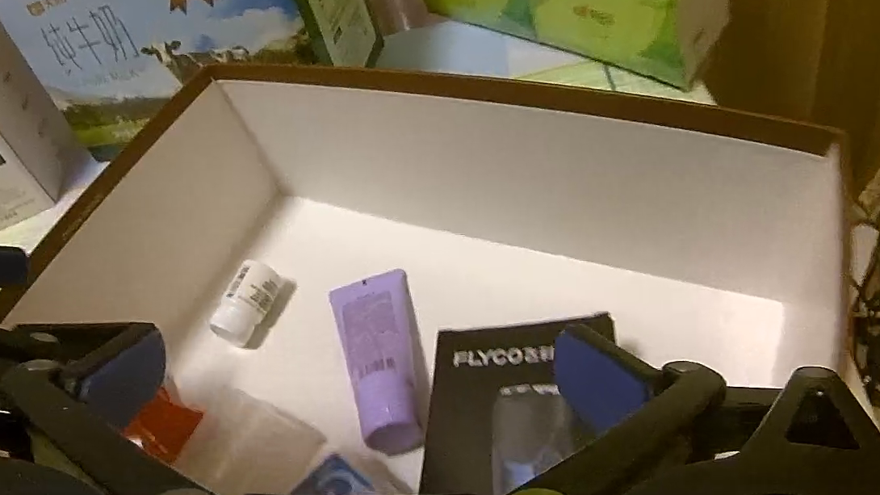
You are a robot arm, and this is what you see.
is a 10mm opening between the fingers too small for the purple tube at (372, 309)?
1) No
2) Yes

2)

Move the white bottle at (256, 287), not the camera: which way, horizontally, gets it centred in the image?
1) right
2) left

1)

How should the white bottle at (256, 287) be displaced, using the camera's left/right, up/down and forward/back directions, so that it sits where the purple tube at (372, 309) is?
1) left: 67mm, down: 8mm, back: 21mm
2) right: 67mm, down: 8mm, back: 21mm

2)

